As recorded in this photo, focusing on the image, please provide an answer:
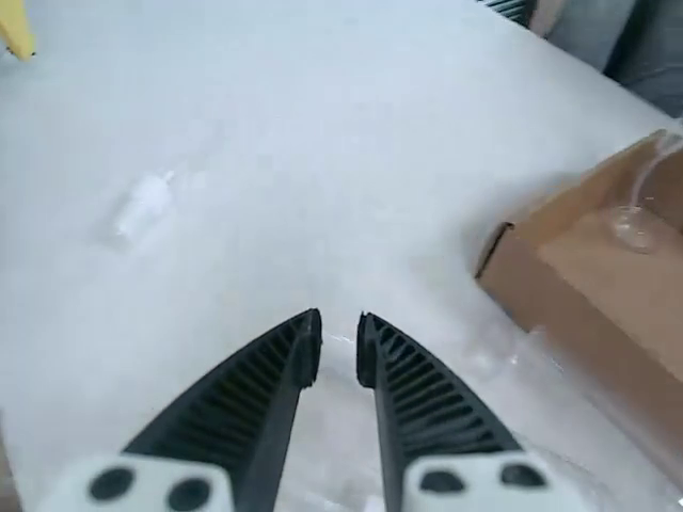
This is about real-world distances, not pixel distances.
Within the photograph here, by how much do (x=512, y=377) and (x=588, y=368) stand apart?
3.9cm

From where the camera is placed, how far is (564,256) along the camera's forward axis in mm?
315

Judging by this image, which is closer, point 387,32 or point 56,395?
point 56,395

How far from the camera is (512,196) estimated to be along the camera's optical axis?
1.134 feet

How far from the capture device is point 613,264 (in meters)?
0.317

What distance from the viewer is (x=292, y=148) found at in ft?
1.091

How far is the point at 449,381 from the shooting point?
0.101 meters

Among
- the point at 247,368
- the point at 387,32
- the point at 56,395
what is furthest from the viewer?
the point at 387,32

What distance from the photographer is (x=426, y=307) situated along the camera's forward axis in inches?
10.76

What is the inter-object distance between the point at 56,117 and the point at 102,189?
0.266 ft

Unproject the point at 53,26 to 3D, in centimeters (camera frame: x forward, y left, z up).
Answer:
(39.9, 24.7, 19.2)

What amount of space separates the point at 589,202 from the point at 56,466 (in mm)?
331

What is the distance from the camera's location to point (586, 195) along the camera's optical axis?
11.92 inches

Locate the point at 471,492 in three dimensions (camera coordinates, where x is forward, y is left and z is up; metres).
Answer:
(0.071, -0.018, -0.034)

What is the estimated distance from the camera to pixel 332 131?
35.6 cm

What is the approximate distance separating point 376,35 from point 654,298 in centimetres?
32.7

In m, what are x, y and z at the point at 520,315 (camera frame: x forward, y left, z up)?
(0.273, -0.096, -0.033)

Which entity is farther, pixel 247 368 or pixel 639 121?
pixel 639 121

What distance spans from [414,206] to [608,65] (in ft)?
1.054

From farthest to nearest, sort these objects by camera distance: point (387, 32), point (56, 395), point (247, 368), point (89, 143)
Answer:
point (387, 32) → point (89, 143) → point (56, 395) → point (247, 368)

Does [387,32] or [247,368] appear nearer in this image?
[247,368]

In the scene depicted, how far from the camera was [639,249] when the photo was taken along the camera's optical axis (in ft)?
1.072
